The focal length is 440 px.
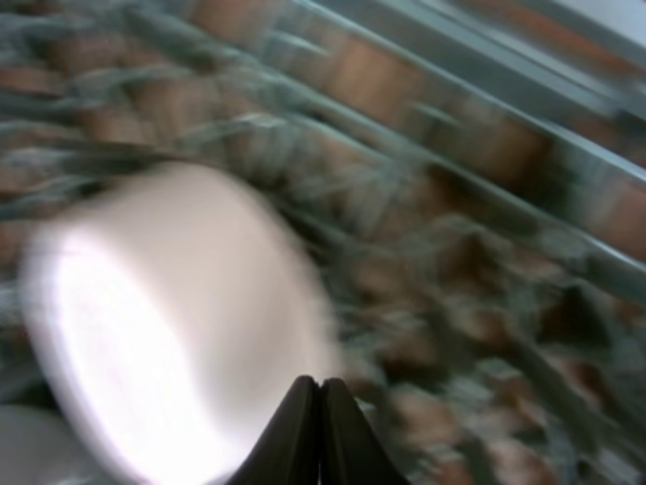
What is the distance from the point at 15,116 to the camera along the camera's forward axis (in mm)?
214

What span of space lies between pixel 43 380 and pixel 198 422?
14.4 centimetres

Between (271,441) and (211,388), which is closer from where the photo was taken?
(271,441)

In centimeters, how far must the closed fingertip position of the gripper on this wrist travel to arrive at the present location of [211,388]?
4.8

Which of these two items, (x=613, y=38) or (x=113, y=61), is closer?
(x=613, y=38)

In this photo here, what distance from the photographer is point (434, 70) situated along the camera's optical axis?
19.9 centimetres

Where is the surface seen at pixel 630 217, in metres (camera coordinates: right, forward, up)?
(0.144, 0.204, 0.012)

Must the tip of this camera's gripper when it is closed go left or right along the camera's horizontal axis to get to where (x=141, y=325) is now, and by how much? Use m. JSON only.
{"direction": "left", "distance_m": 0.054}

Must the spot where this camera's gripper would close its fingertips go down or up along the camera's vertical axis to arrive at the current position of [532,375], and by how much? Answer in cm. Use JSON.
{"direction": "down", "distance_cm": 2.8}

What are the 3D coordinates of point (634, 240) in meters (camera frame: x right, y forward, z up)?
(0.147, 0.205, 0.001)

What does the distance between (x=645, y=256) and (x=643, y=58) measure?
119 mm

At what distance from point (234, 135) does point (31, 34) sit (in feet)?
0.364

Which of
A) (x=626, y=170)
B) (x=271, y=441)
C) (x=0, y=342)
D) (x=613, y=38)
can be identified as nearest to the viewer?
(x=271, y=441)

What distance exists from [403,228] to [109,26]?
0.172m

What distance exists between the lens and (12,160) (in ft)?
0.725

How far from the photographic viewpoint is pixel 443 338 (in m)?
0.222

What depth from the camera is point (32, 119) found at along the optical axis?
8.45 inches

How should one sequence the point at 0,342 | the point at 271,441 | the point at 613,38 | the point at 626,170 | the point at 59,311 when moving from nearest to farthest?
1. the point at 271,441
2. the point at 613,38
3. the point at 59,311
4. the point at 626,170
5. the point at 0,342

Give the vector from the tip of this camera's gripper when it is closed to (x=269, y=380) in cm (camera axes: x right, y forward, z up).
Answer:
(-1.6, 4.4, -0.9)

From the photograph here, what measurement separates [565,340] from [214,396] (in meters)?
0.174

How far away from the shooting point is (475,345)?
221 millimetres

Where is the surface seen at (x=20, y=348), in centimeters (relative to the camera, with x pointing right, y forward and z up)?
(-16.4, 23.3, -5.7)

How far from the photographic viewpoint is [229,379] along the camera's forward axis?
132 mm

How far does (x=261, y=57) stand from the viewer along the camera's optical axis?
0.669 feet

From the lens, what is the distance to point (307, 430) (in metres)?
0.070

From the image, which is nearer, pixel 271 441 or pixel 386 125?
pixel 271 441

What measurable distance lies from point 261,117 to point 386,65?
64mm
